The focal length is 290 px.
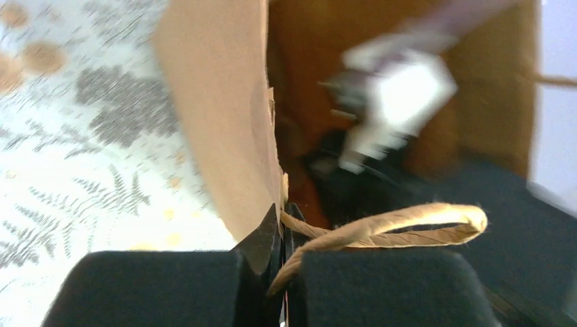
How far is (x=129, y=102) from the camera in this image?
335 mm

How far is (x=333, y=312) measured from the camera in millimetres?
29

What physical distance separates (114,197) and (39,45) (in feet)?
0.552

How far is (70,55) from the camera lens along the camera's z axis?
0.963 ft

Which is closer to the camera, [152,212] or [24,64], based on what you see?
[24,64]

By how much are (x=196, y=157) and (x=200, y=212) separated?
3.27 inches

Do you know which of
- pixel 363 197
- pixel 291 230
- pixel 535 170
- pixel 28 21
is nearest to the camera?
pixel 291 230

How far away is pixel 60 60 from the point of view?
0.951 ft

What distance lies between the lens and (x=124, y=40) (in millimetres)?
321

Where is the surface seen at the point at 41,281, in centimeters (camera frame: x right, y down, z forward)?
(-26.8, 12.4, 31.2)

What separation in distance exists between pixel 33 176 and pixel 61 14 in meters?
0.163

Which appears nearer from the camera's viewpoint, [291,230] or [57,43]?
[291,230]

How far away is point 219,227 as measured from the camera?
442 mm

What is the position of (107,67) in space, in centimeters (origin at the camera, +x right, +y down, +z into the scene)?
(-19.8, -10.8, 31.5)

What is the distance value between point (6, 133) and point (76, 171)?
0.065 m

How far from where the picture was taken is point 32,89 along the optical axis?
280mm

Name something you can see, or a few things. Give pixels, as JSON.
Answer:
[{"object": "paper bag", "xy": [218, 116]}]

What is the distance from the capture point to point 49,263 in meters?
0.314
